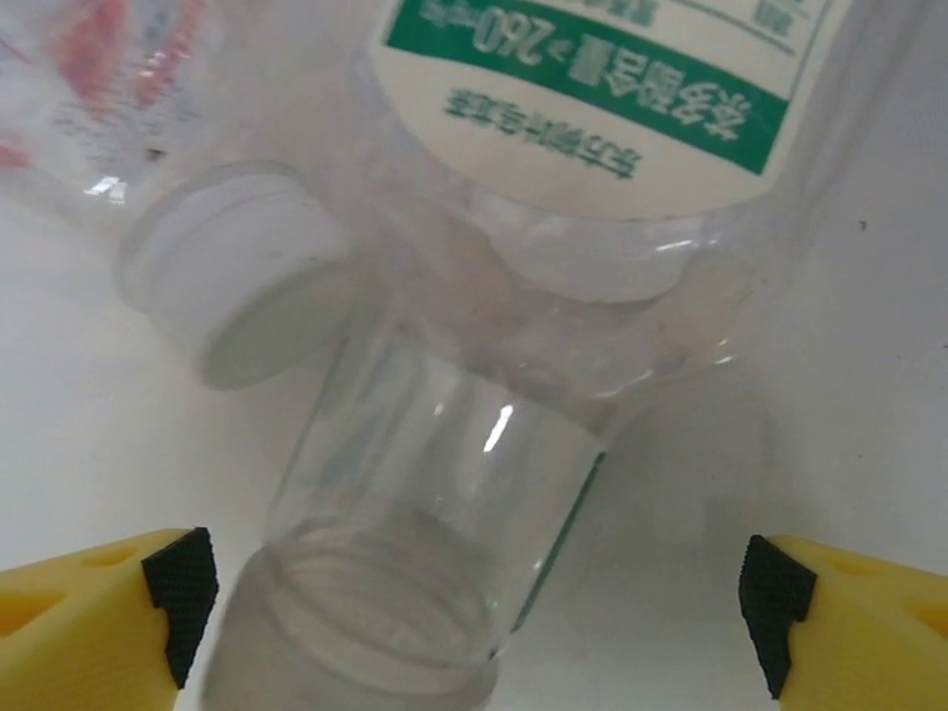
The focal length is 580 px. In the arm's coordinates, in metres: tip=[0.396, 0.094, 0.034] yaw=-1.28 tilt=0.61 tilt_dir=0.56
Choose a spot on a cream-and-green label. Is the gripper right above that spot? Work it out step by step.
Cream-and-green label: at (593, 76)
Where the gripper would land: (495, 541)
Error right in the picture ≈ 0.018 m
Error up in the picture ≈ 0.054 m
Picture right, in the arm's axes = (cos(yaw), sin(yaw)) = (cos(-1.28), sin(-1.28)) = (0.287, -0.958)
Picture up, in the arm's axes = (-sin(yaw), cos(yaw)) = (0.958, 0.287)
Move = error right × picture right + error up × picture up = 0.018 × (0.287, -0.958) + 0.054 × (0.958, 0.287) = (0.057, -0.002) m
Goal = tip + move = (0.396, 0.094) + (0.057, -0.002) = (0.453, 0.092) m
Length of the move = √(0.057² + (-0.002)²) = 0.057 m
Lined up (within 0.02 m)? 0.057 ≥ 0.02, so no
